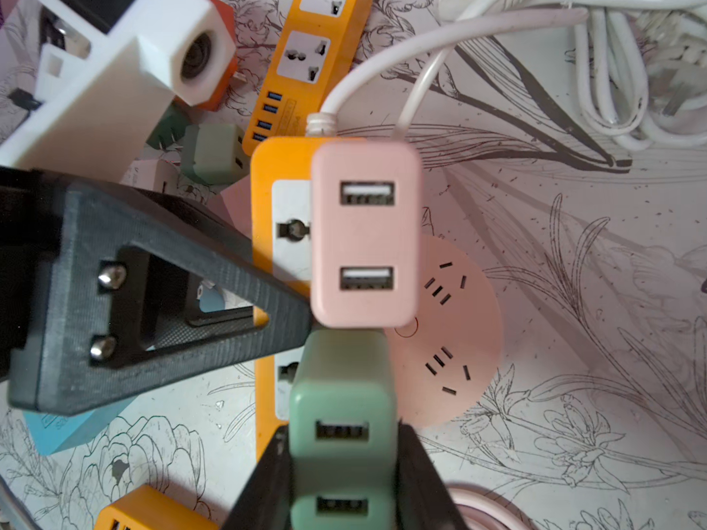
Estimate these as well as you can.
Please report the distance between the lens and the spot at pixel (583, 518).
19.3 centimetres.
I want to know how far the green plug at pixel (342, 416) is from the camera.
7.9 centimetres.
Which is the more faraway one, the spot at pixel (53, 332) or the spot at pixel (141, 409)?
The spot at pixel (141, 409).
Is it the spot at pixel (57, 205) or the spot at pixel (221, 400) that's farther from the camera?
The spot at pixel (221, 400).
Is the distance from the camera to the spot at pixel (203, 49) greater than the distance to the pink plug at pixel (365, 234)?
Yes.
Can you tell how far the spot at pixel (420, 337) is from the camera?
19.8 centimetres.
